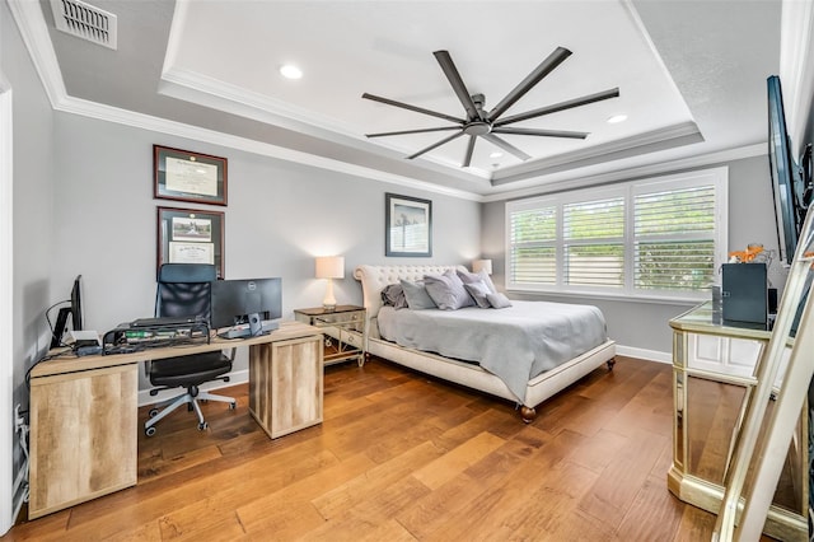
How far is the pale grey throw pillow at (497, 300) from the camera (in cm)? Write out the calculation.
Edges: (487, 300), (510, 300)
Physical size ≈ 26.8 cm
Size in the image = 510 - 487 = 23 px
Focal length ≈ 330 px
Distance = focal length × physical size / size in the image = 330 × 26.8 / 23 = 384.5 cm
